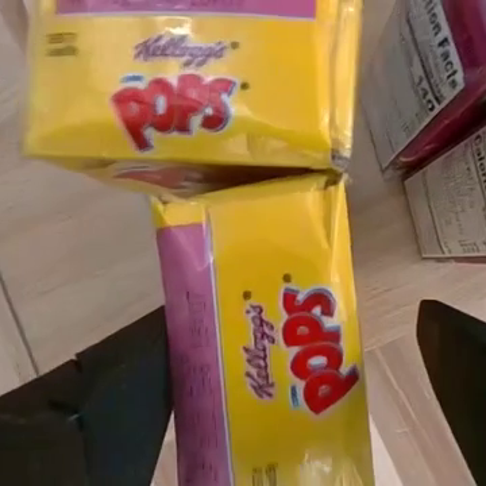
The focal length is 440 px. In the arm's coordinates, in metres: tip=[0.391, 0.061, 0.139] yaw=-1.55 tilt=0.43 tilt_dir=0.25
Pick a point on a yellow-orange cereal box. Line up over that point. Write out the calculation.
Yellow-orange cereal box: at (266, 363)
Spot straight below the gripper: (307, 319)
Error right in the image ≈ -0.007 m
Error up in the image ≈ -0.006 m
Image right, in the arm's axes = (cos(yaw), sin(yaw)) = (cos(-1.55), sin(-1.55)) = (0.021, -1.000)
Image up, in the arm's axes = (-sin(yaw), cos(yaw)) = (1.000, 0.021)
Move = error right · image right + error up · image up = -0.007 · (0.021, -1.000) + (-0.006) · (1.000, 0.021) = (-0.006, 0.007) m
Target = tip + move = (0.391, 0.061) + (-0.006, 0.007) = (0.385, 0.068) m
Distance to move = √((-0.006)² + 0.007²) = 0.009 m
Already lined up (within 0.02 m)? 0.009 < 0.02, so yes
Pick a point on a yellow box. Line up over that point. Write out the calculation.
Yellow box: at (192, 99)
Spot straight below the gripper: (307, 319)
Error right in the image ≈ -0.022 m
Error up in the image ≈ 0.046 m
Image right, in the arm's axes = (cos(yaw), sin(yaw)) = (cos(-1.55), sin(-1.55)) = (0.021, -1.000)
Image up, in the arm's axes = (-sin(yaw), cos(yaw)) = (1.000, 0.021)
Move = error right · image right + error up · image up = -0.022 · (0.021, -1.000) + 0.046 · (1.000, 0.021) = (0.046, 0.023) m
Target = tip + move = (0.391, 0.061) + (0.046, 0.023) = (0.437, 0.084) m
Distance to move = √(0.046² + 0.023²) = 0.051 m
Already lined up (within 0.02 m)? 0.051 ≥ 0.02, so no
